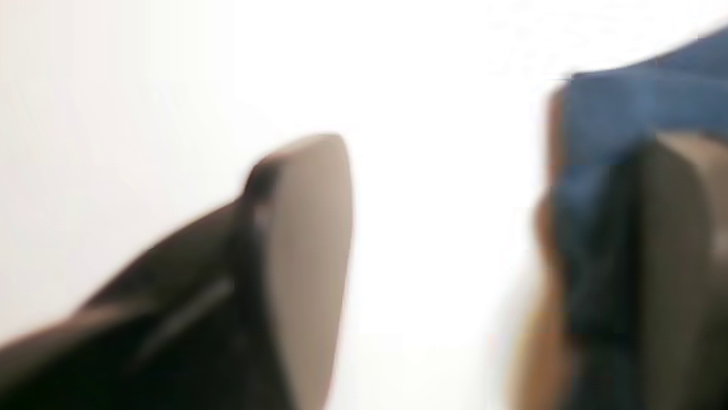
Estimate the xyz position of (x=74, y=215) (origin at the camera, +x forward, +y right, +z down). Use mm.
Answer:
(127, -46, 2)

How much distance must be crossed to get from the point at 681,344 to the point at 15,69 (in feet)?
0.375

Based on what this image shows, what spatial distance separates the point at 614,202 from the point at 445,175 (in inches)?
1.21

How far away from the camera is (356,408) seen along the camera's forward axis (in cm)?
12.3

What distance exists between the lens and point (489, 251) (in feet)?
0.417

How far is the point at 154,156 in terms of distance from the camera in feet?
0.423

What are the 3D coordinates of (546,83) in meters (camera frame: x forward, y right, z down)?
(0.132, 0.035, -0.023)

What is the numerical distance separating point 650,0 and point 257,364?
10.1 centimetres

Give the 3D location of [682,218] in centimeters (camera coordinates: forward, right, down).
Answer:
(8.7, 4.1, 0.2)

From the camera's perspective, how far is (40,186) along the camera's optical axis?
128 mm

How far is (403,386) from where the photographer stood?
12.3 centimetres

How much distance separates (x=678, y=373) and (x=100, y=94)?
10.2cm

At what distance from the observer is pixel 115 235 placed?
127 mm

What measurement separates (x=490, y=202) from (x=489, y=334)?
0.024m

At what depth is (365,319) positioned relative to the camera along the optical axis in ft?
0.413

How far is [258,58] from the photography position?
134 millimetres

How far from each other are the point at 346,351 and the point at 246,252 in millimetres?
43

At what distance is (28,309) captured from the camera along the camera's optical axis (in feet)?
0.409
